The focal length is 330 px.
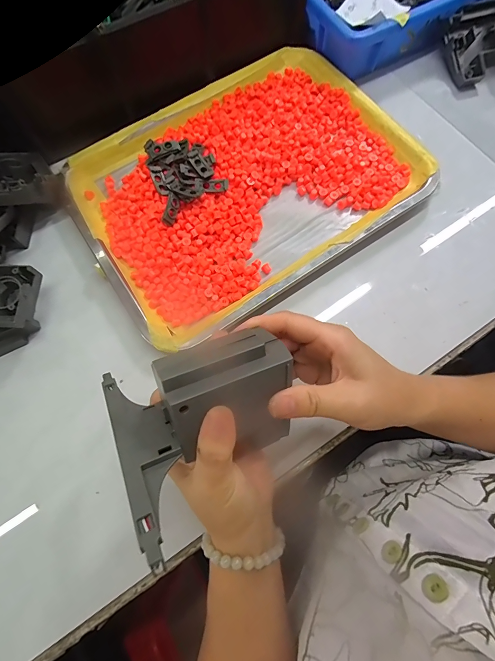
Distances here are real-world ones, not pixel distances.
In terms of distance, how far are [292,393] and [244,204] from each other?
0.755 ft

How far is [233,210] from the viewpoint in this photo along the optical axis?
13.64 inches

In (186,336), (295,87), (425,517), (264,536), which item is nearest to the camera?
(425,517)

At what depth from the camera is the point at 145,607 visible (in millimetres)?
530

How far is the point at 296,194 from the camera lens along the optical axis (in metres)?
0.365

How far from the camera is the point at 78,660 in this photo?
14.69 inches

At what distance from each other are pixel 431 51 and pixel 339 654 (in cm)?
60.8

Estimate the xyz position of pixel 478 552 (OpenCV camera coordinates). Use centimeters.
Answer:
(12.7, 12.2, 18.2)

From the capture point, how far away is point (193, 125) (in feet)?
1.243

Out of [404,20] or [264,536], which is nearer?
[264,536]

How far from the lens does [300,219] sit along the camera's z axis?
1.161 feet

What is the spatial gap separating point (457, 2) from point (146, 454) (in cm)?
58.1

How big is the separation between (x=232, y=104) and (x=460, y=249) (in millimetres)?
306

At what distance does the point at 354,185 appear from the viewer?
1.171 ft

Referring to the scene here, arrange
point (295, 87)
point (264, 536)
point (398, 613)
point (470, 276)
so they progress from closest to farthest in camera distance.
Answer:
point (398, 613) → point (264, 536) → point (470, 276) → point (295, 87)

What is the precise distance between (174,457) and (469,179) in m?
0.419

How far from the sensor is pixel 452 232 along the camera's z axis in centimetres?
35.0

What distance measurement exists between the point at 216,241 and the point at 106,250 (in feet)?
0.363

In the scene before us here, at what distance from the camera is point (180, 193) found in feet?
1.103

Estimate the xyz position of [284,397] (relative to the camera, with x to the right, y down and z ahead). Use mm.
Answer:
(22, 39, 195)

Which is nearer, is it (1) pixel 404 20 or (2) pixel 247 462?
(2) pixel 247 462

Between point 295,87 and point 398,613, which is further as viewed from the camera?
point 295,87

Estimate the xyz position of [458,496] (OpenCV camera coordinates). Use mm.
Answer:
(135, 106, 211)
